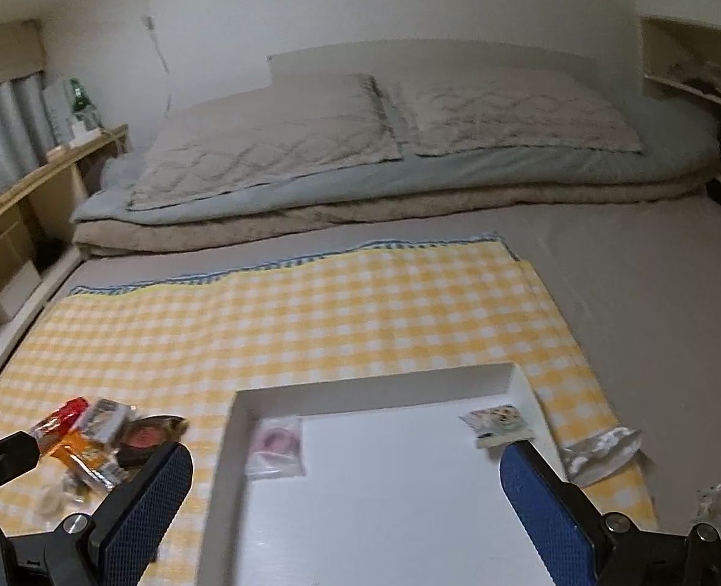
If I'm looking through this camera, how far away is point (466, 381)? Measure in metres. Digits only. 0.38
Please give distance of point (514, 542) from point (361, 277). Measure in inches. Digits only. 17
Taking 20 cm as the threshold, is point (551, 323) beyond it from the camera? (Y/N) Y.
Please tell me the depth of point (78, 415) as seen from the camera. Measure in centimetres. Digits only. 40
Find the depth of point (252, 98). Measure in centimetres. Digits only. 97
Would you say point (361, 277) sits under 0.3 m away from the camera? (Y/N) N.
